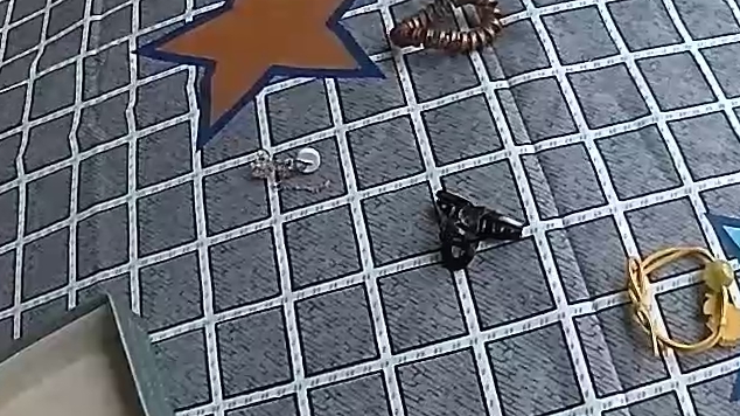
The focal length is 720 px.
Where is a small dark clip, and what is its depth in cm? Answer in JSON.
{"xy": [467, 224], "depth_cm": 32.2}
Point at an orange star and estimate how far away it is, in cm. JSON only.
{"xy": [279, 29], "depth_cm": 40.8}
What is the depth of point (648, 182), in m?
0.34
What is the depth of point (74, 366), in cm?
33.2
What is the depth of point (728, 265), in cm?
30.4
